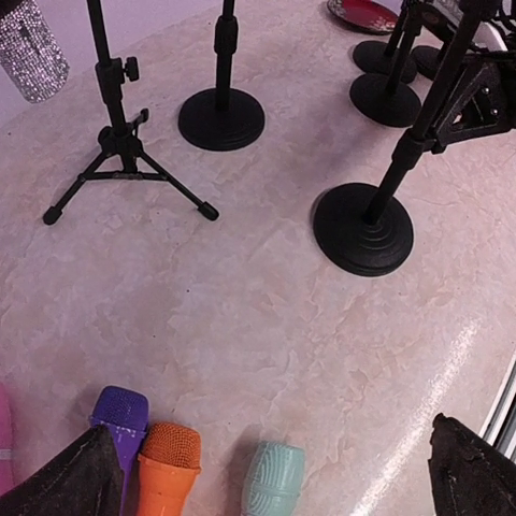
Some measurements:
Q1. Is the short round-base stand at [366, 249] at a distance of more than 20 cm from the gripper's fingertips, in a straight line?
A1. yes

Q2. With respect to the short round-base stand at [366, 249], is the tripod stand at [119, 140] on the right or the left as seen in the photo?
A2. left

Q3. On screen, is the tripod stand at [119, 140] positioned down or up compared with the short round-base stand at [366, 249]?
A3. up

